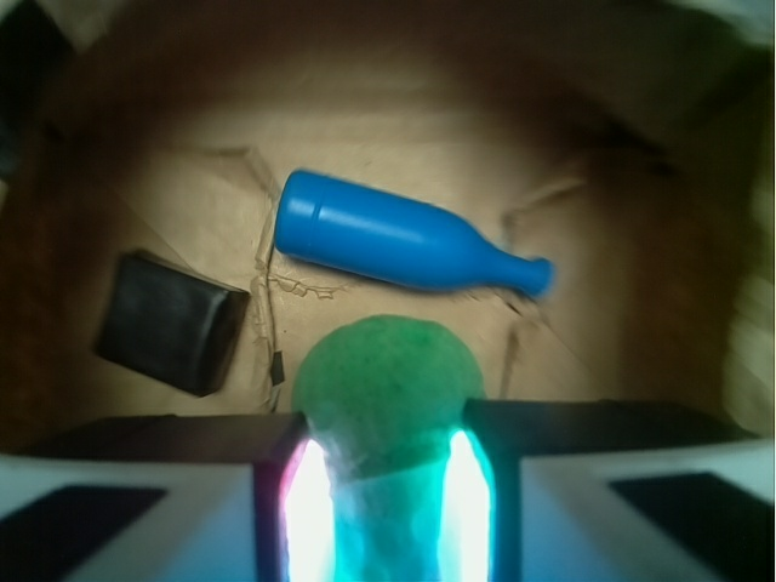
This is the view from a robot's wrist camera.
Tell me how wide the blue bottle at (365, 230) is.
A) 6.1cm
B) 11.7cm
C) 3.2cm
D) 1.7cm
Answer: C
